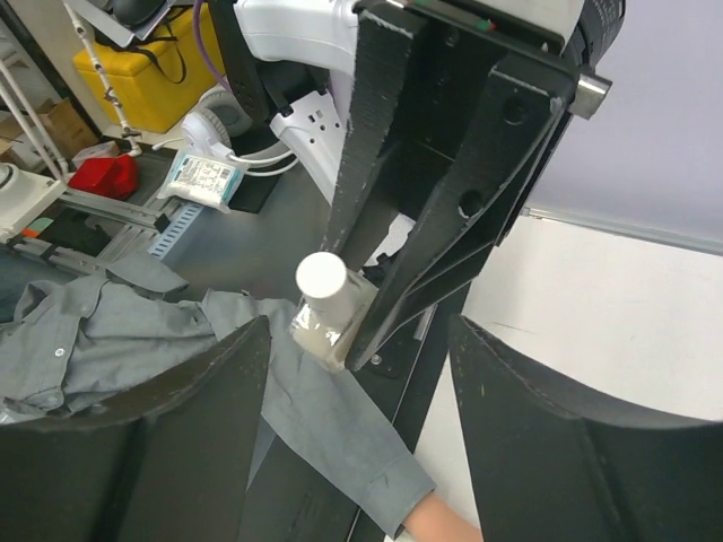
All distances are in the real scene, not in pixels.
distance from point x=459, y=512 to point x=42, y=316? 603 millimetres
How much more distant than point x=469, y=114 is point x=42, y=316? Point x=42, y=316 is 455 millimetres farther back.
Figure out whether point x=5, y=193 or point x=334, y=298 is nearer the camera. Looks like point x=334, y=298.
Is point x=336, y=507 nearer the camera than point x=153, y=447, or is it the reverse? The closer one is point x=153, y=447.
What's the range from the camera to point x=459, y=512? I'd say 477 millimetres.
